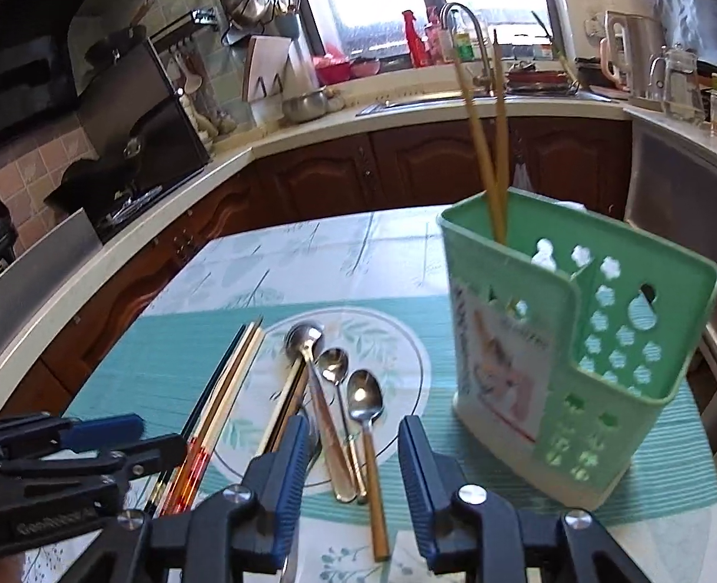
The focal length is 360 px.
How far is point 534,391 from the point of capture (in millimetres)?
146

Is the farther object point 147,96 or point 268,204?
point 268,204

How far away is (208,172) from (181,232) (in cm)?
20.4

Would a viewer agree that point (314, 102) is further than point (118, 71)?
Yes

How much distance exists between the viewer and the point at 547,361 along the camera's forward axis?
0.131 m

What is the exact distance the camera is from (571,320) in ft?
0.369

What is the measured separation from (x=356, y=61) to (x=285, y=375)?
1385 mm

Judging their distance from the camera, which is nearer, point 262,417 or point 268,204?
point 262,417

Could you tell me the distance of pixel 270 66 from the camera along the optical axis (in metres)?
1.051

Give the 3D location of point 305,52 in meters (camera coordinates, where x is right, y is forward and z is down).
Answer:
(-0.207, 1.236, -0.987)

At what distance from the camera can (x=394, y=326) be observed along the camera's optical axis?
0.328 m

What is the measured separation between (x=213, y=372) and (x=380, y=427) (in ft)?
0.610

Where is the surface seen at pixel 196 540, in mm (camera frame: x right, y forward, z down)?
(-33, 55, 50)

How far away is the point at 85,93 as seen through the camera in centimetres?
77.5

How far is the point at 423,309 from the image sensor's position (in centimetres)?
33.9

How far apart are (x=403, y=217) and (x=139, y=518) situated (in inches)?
20.02

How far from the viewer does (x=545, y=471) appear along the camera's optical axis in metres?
0.162

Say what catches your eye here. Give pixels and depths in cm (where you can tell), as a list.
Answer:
- grey frosted-door cabinet (705, 244)
- kettle (628, 55)
- mint-green plastic utensil holder (575, 373): 12.0 cm
- pale L-shaped worktop (291, 132): 99.2 cm
- curved tap (480, 27)
- black hob (127, 191): 75.3 cm
